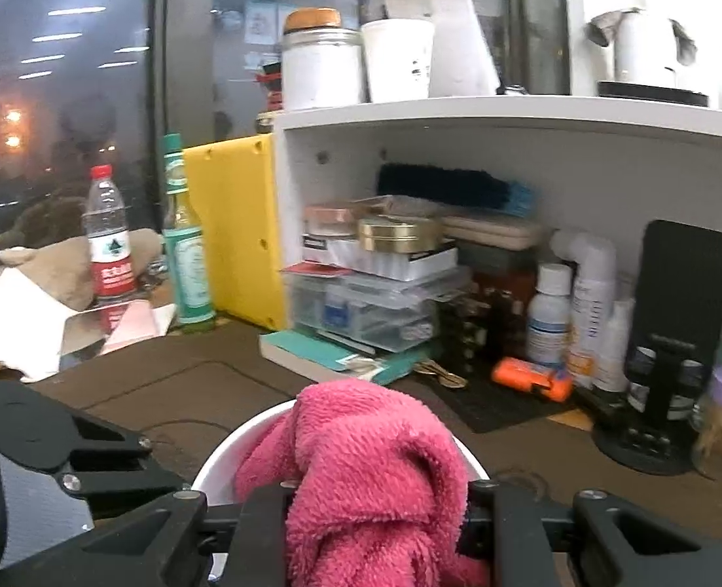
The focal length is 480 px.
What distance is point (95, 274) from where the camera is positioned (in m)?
0.650

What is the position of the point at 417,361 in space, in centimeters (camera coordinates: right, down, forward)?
(5.2, 6.2, 44.5)

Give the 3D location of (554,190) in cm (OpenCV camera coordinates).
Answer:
(19.5, -10.9, 46.7)

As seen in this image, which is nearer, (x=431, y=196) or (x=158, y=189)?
(x=431, y=196)

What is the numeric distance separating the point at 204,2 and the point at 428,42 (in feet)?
2.715

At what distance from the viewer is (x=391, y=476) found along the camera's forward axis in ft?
0.285

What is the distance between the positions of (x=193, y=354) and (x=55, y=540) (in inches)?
15.75

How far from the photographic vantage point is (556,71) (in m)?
2.168

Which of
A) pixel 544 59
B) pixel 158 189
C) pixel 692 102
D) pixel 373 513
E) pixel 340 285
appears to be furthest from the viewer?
pixel 544 59

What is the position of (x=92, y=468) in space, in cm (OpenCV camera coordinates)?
(-10.8, 6.6, 16.5)

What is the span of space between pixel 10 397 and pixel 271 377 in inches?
12.34

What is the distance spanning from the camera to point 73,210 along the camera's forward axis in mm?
684

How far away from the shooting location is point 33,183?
833 millimetres

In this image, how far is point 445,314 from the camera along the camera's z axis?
43.7cm

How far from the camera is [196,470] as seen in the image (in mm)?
316

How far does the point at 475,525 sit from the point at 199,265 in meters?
0.533

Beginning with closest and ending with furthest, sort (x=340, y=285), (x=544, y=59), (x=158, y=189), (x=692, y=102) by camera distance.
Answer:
(x=692, y=102)
(x=340, y=285)
(x=158, y=189)
(x=544, y=59)

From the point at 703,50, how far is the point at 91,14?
107.17 inches

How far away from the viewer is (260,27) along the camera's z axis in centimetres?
114.0

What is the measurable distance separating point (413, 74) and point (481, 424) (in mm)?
328

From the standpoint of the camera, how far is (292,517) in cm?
8.2

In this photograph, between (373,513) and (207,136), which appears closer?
(373,513)

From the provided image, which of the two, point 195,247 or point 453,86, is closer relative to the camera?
point 453,86
